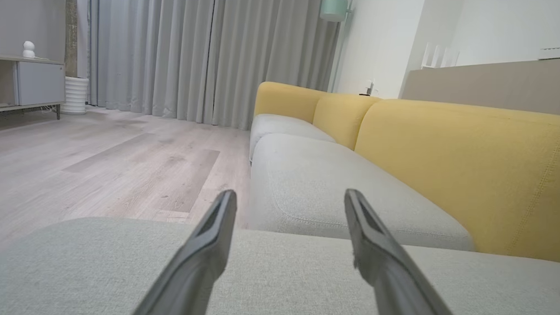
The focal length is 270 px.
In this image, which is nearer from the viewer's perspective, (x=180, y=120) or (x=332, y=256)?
(x=332, y=256)

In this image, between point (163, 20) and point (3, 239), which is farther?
point (163, 20)

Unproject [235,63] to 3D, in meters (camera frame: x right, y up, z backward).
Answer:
(-0.562, 1.180, -3.516)

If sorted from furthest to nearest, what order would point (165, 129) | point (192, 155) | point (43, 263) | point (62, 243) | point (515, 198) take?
point (165, 129)
point (192, 155)
point (515, 198)
point (62, 243)
point (43, 263)

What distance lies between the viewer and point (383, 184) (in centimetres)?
88.5

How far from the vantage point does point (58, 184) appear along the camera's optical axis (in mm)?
1250

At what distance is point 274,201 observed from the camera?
681 mm

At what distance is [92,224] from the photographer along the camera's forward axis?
0.397 meters

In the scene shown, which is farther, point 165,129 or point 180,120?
point 180,120

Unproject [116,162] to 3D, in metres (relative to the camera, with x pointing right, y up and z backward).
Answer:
(-0.983, -0.031, -1.655)

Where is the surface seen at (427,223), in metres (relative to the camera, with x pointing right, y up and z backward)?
(0.371, -0.166, -0.656)

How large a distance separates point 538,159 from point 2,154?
2.310m

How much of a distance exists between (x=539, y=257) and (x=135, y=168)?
1812 mm

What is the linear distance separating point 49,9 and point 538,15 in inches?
143.86

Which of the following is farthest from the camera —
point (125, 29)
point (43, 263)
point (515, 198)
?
point (125, 29)

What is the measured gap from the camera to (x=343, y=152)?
133.6cm

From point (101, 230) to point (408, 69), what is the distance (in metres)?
1.950

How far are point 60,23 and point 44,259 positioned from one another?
3316 millimetres

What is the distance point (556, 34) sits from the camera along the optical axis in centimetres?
112.0

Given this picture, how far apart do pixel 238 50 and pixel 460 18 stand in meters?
2.451

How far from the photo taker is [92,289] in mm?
260

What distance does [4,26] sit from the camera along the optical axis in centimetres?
209.6

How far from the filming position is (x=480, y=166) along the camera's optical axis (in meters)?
0.748
